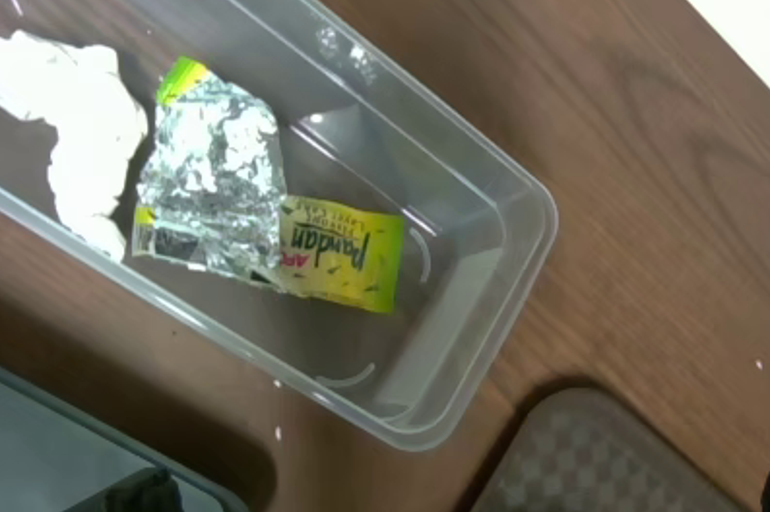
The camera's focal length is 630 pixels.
- Going left to right through the image, is the silver wrapper near (214, 173) the first of the silver wrapper near (214, 173) and the white scrap near (53, 84) you would count?
a. yes
b. no
- b
- Hit the white scrap near (53, 84) sideways toward the farthest side edge of the frame. Which way is that, right or left?
a. right
b. left
- a
- Where, right or left, would the silver wrapper near (214, 173) be in a top-bottom flipped copy of the picture?
a. right
b. left
- b
- Reading the image from its top edge downward, does the silver wrapper near (214, 173) come before the white scrap near (53, 84)?
a. no
b. yes
- a
